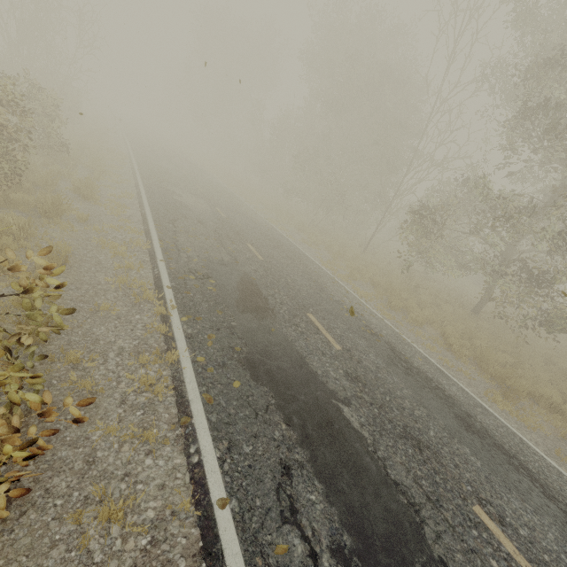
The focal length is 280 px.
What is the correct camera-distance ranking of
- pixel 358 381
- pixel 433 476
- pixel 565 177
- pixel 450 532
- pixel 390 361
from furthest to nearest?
pixel 565 177 → pixel 390 361 → pixel 358 381 → pixel 433 476 → pixel 450 532

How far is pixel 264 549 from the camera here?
2.93 meters

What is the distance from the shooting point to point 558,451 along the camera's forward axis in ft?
22.1

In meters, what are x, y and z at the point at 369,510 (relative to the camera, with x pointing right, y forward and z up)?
(1.11, 3.63, -2.91)

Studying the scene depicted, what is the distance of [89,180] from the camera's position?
10250 millimetres

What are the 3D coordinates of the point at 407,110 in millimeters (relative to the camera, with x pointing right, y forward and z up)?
(9817, 22359, 13660)

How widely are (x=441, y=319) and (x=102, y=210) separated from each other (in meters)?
14.0

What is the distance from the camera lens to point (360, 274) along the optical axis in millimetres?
15180

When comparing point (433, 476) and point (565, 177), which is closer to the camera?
point (433, 476)

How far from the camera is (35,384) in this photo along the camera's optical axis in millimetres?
3234

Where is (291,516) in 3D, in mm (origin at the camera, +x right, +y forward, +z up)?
(97, 3275, -2697)

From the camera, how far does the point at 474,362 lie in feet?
33.1

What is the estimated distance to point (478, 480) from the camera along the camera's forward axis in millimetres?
4742

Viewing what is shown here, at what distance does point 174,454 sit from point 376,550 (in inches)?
103

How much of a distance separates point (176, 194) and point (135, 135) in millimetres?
25754

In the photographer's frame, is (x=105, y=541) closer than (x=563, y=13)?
Yes

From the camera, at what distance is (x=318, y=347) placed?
6590 millimetres

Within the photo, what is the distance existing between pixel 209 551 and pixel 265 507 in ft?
2.29

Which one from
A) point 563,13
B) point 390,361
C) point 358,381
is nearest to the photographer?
point 358,381

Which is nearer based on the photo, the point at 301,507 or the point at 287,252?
the point at 301,507
